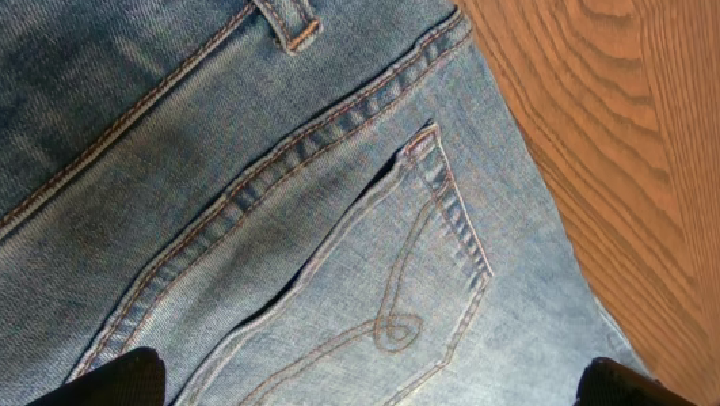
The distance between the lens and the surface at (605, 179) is 26.7cm.
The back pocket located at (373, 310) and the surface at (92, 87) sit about 15.0cm from each other.
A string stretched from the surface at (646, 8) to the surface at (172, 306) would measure 26.1cm.
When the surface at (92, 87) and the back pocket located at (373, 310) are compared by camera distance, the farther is the back pocket located at (373, 310).
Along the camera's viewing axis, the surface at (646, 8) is 21.9cm out.
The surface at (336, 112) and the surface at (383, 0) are 4.2cm apart.
